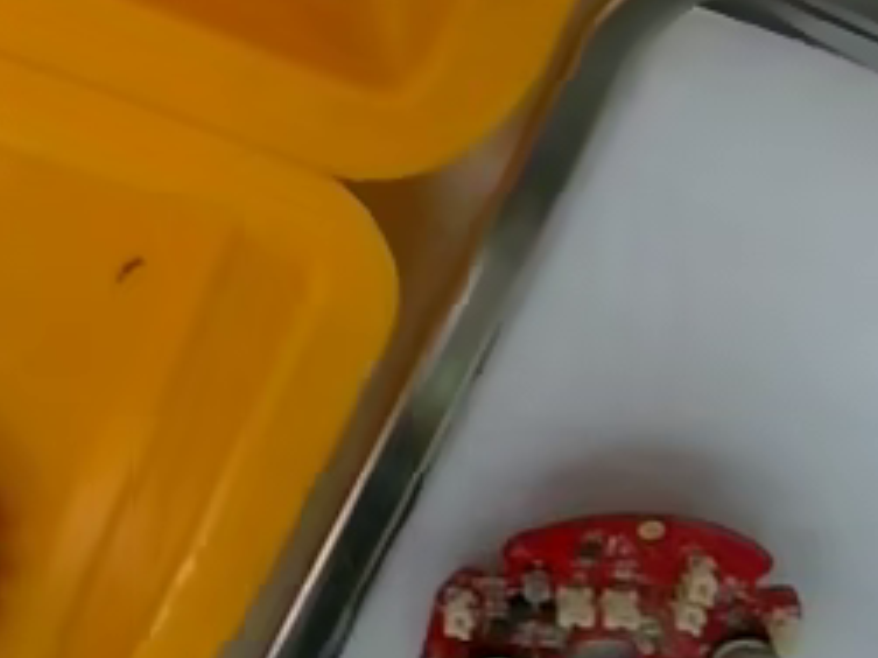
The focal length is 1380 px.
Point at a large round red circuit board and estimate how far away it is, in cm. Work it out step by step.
Pixel: (585, 631)
Edges: (428, 630), (788, 630)
Span in the image = 788 − 428 = 360 px
Actual span ≈ 8.9 cm
Distance = focal length × actual span ÷ span in the image = 1380 × 8.9 ÷ 360 = 34.1 cm
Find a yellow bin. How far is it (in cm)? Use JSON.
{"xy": [8, 19], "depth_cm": 20.8}
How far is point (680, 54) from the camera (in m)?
0.288
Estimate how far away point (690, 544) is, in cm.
32.1
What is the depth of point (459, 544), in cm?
33.7
